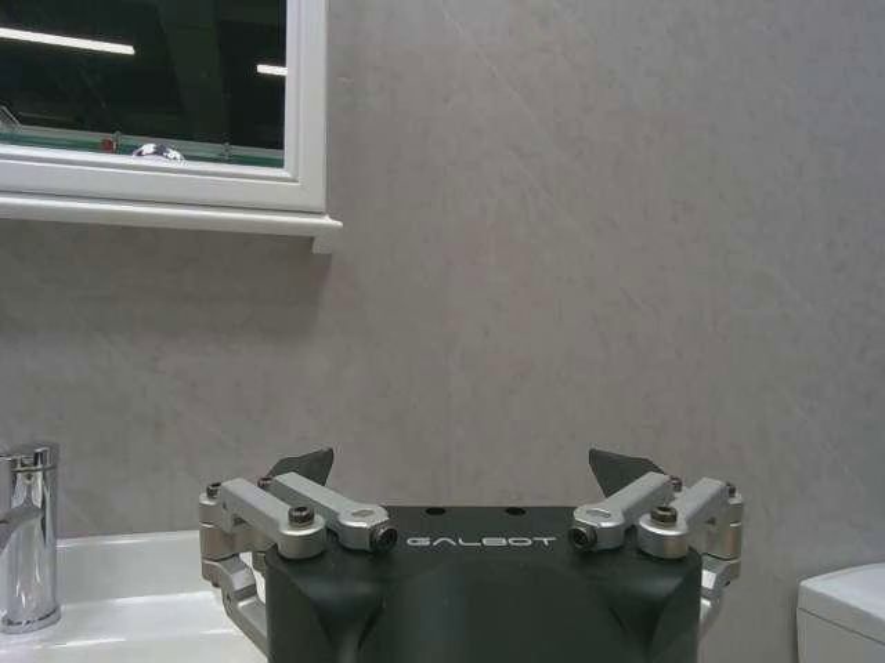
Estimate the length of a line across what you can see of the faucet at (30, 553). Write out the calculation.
Physical span ≈ 19.2 cm
Edge pixels: (30, 444), (30, 631)
Span in pixels = 631 - 444 = 187 px
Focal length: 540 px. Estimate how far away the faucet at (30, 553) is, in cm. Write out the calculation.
Distance = focal length * physical span / span in pixels = 540 * 19.2 / 187 = 55.4 cm
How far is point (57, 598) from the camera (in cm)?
57.7
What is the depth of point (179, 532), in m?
0.661
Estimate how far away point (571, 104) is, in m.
0.860
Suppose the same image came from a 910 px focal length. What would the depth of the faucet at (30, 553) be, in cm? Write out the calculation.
Distance = focal length * physical span / span in pixels = 910 * 19.2 / 187 = 93.4 cm
